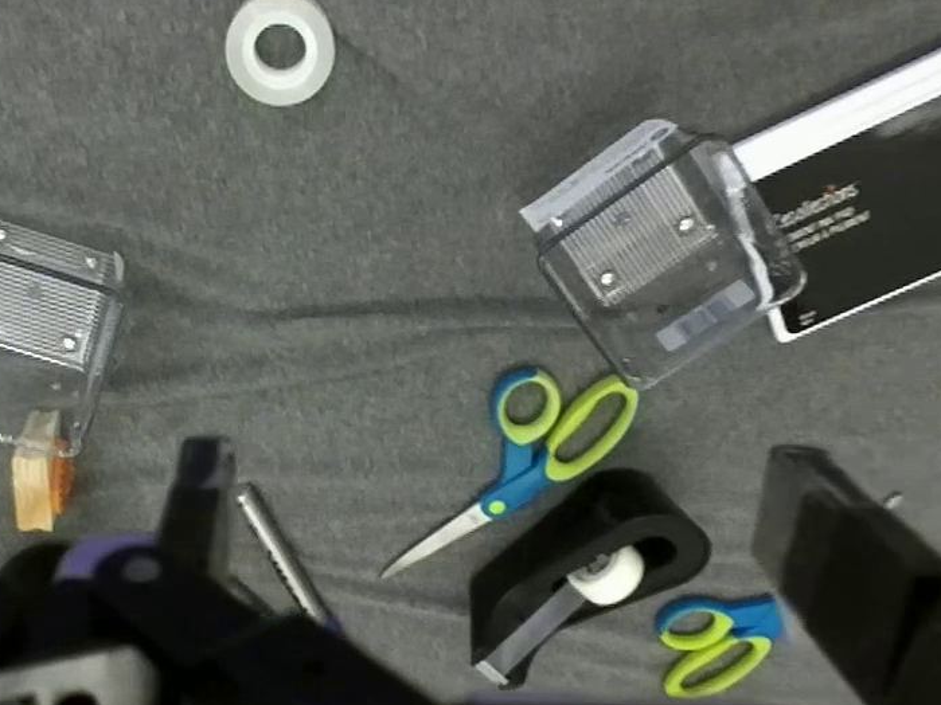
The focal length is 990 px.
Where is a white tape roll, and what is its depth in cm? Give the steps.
Pixel: (278, 8)
Opposite edges: (240, 8), (320, 87)
Size in pixels = √((320 - 240)² + (87 - 8)²) = 112 px
Real size ≈ 5.4 cm
Distance from the camera = focal length · real size / size in pixels = 990 · 5.4 / 112 = 47.7 cm
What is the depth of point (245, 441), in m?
0.609
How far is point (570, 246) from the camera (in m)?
0.536
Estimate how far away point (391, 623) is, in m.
0.688
